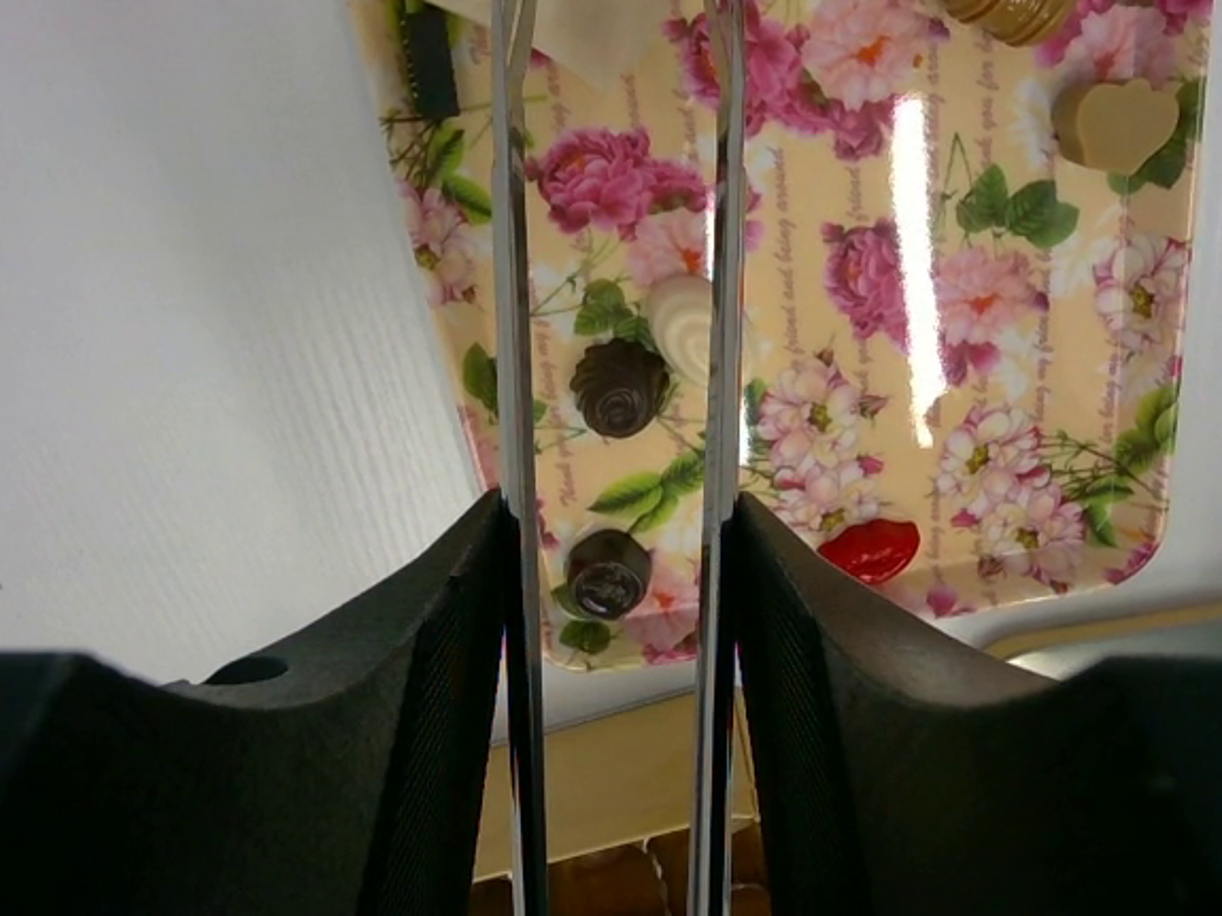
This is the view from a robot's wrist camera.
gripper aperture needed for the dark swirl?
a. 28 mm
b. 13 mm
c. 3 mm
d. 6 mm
a
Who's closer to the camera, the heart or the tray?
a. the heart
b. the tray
a
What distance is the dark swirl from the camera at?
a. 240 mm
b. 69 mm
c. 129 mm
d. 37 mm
a
